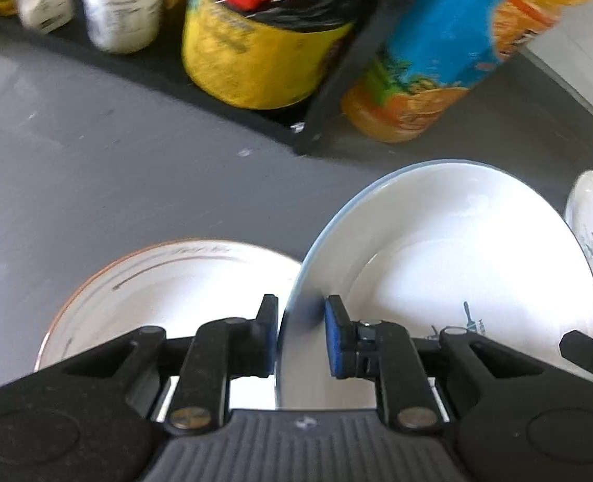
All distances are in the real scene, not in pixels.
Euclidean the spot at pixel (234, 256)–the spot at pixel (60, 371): 14.7 centimeters.
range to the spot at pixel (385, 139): 29.0 centimeters.
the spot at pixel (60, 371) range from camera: 6.9 centimeters.
